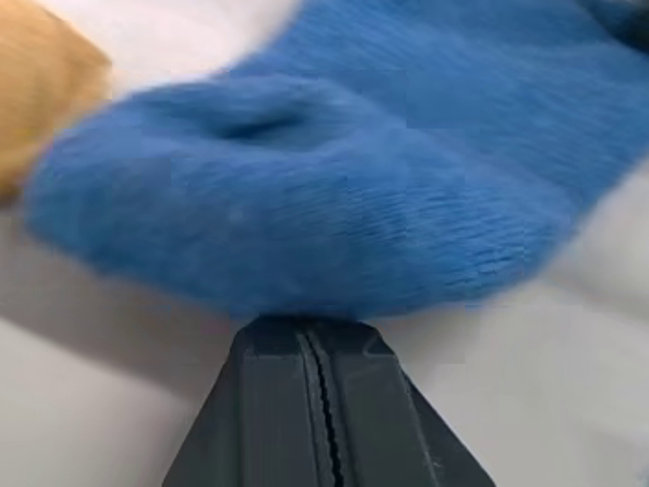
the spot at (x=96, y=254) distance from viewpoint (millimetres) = 99
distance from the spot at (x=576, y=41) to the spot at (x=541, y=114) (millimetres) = 36
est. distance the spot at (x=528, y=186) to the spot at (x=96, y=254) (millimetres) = 68
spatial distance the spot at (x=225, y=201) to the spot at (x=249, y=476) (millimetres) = 37
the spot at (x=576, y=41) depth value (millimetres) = 171
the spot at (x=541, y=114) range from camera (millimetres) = 145
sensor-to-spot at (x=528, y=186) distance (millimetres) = 121
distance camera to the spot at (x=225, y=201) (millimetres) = 88
